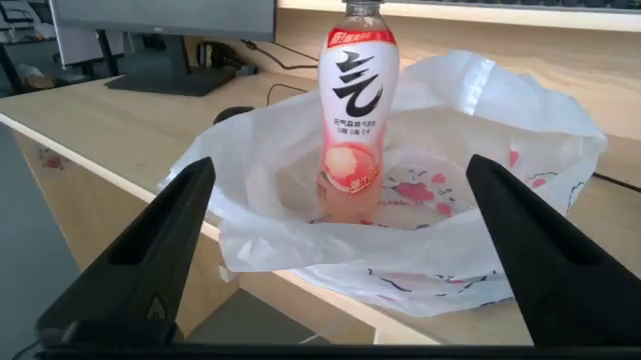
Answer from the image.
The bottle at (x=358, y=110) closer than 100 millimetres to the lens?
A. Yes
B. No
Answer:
B. No
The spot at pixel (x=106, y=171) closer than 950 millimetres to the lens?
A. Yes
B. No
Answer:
A. Yes
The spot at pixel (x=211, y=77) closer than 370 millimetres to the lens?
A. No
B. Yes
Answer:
A. No
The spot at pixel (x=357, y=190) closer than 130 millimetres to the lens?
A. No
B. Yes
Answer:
A. No
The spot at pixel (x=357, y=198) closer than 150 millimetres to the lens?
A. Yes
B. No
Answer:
B. No
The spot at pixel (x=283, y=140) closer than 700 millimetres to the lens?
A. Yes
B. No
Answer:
A. Yes
